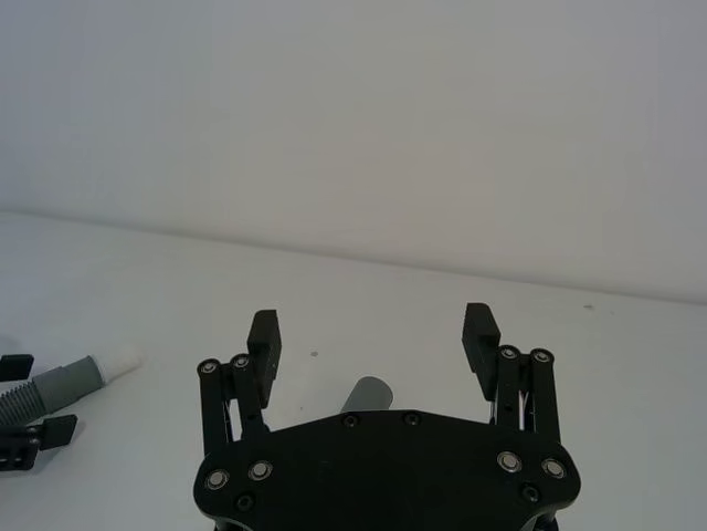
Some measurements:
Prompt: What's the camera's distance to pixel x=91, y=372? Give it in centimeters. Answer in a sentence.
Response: Relative to the camera, pixel x=91, y=372 sits at a depth of 30.8 cm.

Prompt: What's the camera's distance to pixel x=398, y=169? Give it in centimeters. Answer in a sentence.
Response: Relative to the camera, pixel x=398, y=169 sits at a depth of 41.0 cm.

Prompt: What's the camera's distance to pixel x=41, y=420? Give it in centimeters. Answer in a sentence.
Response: Relative to the camera, pixel x=41, y=420 sits at a depth of 28.5 cm.

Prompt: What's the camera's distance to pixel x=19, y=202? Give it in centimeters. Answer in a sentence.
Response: Relative to the camera, pixel x=19, y=202 sits at a depth of 63.0 cm.

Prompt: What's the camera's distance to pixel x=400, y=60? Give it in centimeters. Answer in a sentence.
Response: Relative to the camera, pixel x=400, y=60 sits at a depth of 35.8 cm.

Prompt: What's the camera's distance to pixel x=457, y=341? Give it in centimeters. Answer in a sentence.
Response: Relative to the camera, pixel x=457, y=341 sits at a depth of 34.7 cm.

